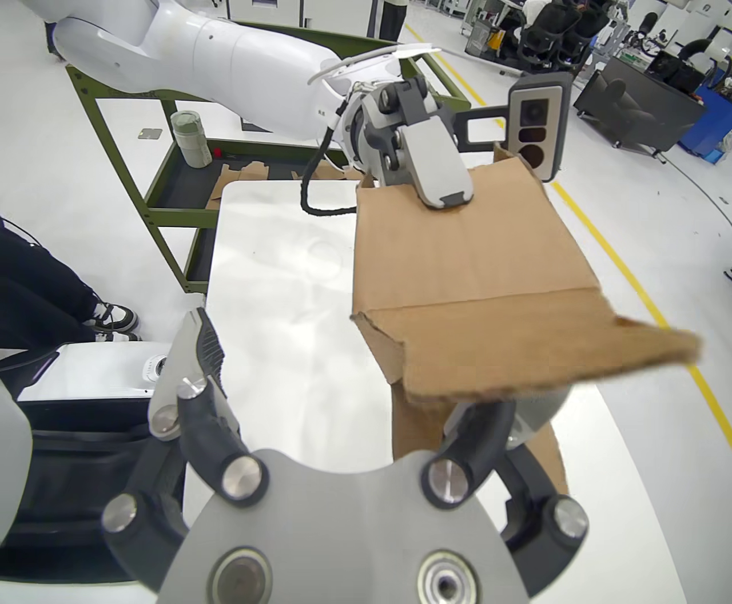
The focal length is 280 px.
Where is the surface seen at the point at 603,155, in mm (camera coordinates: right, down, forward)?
(2577, -1448, 2509)

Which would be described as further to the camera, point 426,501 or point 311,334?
point 311,334

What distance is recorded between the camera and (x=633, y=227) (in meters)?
1.88

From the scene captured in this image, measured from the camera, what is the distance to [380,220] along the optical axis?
0.13 meters

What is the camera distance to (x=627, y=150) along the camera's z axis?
2.74 meters

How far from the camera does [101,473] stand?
0.53 meters

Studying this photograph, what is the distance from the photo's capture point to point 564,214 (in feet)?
5.99

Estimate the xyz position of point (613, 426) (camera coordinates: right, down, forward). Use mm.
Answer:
(405, 194, 383)

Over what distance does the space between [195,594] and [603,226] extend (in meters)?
2.64

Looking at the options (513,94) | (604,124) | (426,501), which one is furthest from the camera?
(604,124)

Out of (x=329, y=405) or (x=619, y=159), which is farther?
(x=619, y=159)

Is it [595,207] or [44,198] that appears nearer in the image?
[44,198]

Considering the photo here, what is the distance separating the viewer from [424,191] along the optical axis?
0.412 feet

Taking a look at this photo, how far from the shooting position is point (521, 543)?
0.197 feet

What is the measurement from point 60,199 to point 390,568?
185.5 cm

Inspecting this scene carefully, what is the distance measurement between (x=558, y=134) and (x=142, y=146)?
1.98 meters

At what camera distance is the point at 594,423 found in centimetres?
38.4

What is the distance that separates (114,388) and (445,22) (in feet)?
20.22

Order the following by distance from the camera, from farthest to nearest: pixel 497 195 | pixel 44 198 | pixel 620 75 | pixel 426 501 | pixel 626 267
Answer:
pixel 620 75 → pixel 626 267 → pixel 44 198 → pixel 497 195 → pixel 426 501

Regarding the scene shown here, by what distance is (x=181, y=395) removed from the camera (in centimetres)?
7.8

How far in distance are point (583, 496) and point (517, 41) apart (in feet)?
16.07

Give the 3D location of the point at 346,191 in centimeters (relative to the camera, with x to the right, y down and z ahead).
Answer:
(-0.7, -22.9, 58.9)

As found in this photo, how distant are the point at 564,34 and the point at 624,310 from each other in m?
3.77
